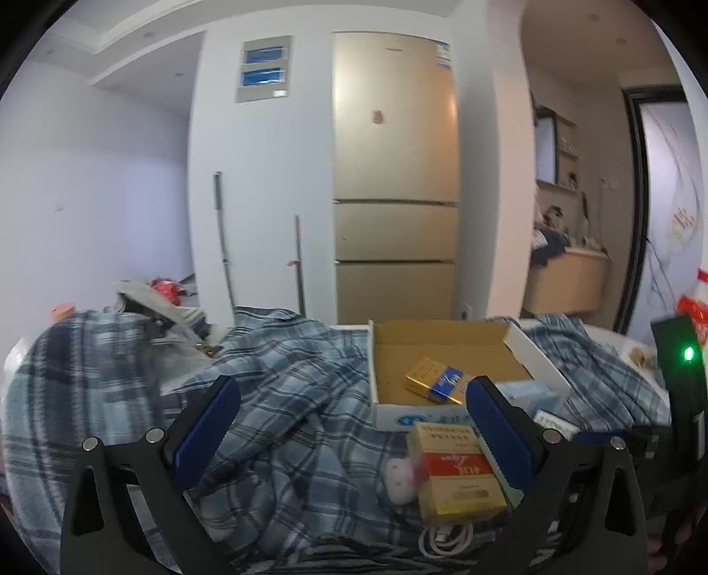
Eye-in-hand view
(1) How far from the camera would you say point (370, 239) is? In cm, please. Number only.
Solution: 108.1
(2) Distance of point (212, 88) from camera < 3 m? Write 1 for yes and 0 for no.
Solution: 1
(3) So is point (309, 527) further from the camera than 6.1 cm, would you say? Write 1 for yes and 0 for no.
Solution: 1
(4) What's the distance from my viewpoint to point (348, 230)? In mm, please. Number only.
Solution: 1065
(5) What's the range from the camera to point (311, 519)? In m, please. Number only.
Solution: 0.156
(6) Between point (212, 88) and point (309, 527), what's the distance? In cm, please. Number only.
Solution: 202.9
